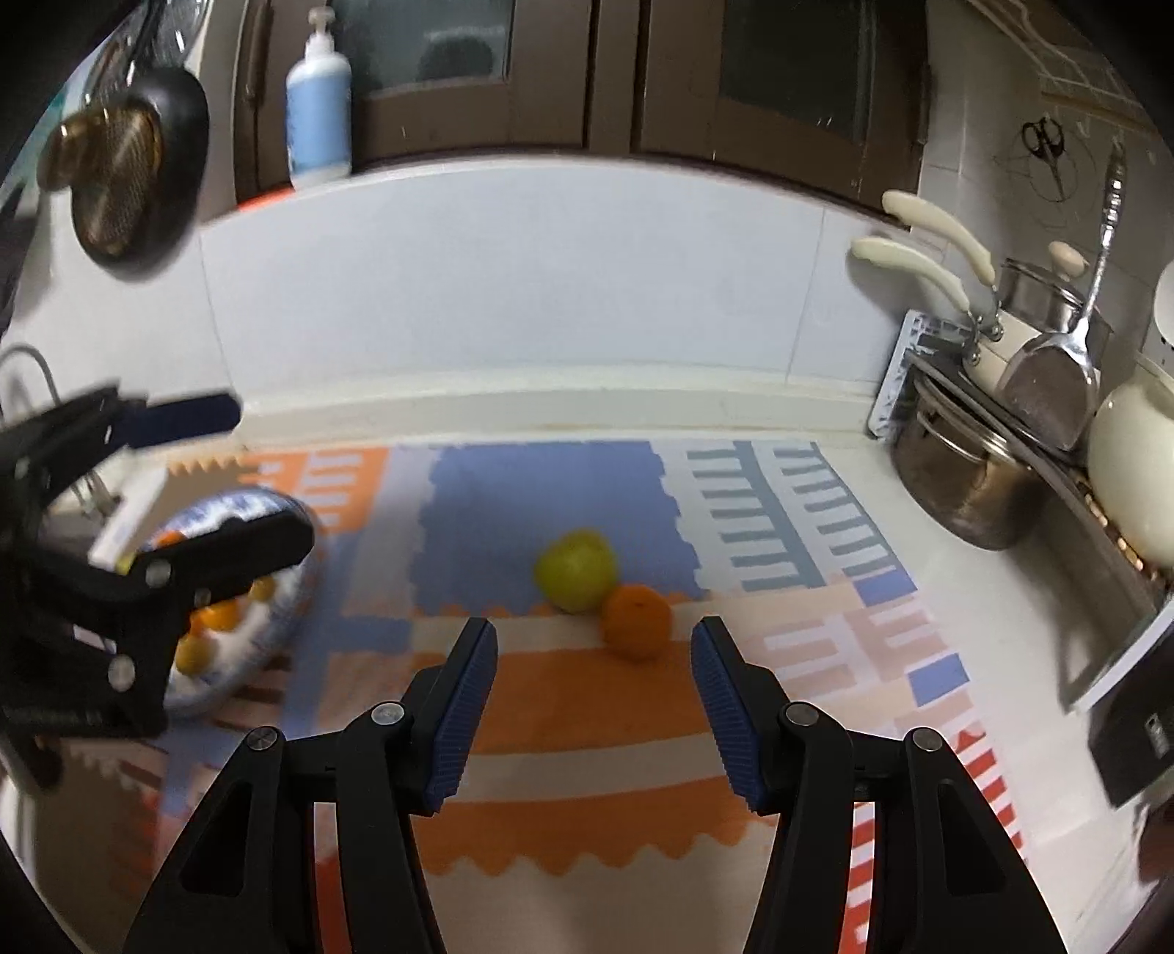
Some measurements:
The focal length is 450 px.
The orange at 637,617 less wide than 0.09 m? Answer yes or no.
yes
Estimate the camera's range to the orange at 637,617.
The depth is 23.1 cm.
